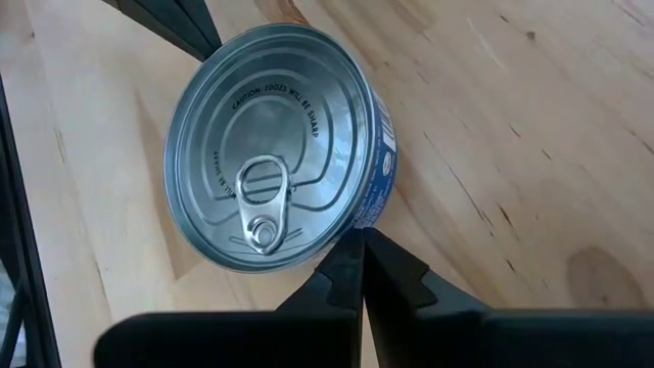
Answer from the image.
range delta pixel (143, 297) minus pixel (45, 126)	-65 millimeters
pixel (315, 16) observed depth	151 millimeters
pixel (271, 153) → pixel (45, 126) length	227 millimeters
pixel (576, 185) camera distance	102 millimeters
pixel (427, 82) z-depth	125 millimeters
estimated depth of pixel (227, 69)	123 millimeters
